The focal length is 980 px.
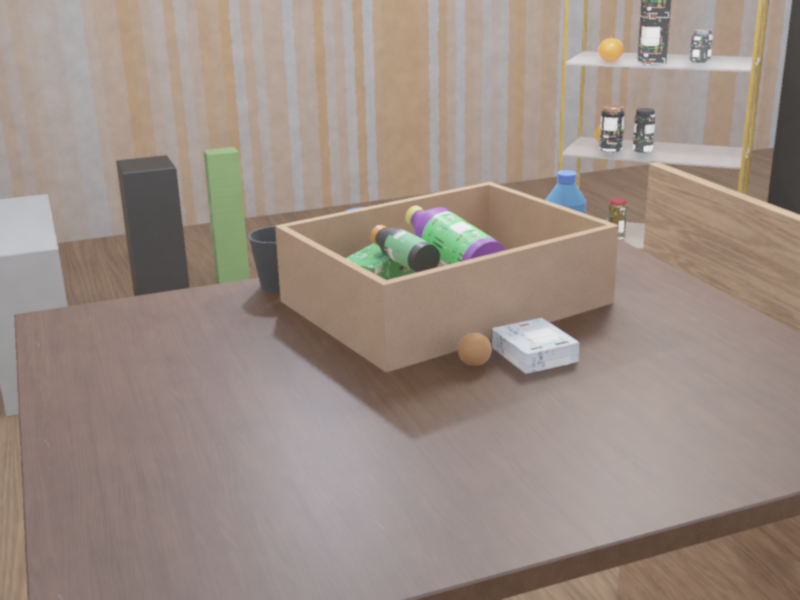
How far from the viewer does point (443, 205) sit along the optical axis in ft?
5.205

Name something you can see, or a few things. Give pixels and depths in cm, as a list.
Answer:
- ball (474,349): 123.7 cm

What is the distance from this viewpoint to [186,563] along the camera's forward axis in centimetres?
89.4

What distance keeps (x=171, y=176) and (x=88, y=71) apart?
1.342 metres

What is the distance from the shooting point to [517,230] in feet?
5.212

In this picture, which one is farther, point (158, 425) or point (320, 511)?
point (158, 425)

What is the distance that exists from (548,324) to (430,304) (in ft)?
0.560

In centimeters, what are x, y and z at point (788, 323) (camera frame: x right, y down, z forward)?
(60.4, 3.7, 151.7)

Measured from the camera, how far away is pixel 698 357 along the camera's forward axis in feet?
4.170

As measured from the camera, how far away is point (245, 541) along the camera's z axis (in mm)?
923

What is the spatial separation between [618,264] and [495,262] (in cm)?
38.3

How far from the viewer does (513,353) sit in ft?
4.129

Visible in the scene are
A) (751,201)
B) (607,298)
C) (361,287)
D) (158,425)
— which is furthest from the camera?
(751,201)

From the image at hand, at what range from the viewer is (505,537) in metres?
0.920

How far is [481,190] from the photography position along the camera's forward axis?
5.317 ft

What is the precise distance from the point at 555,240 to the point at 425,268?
0.603 feet

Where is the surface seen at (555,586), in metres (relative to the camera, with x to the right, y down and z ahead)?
(0.348, 0.642, 2.188)

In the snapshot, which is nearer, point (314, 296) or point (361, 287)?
point (361, 287)
